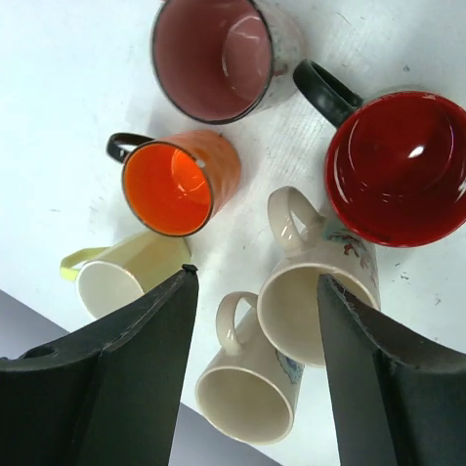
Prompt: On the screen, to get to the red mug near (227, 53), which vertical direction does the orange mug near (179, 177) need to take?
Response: up

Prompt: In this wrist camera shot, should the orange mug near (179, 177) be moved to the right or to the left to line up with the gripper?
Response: right

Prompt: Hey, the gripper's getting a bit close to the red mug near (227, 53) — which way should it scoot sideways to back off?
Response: right

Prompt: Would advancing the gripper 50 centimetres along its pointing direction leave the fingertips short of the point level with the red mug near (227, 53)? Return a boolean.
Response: False

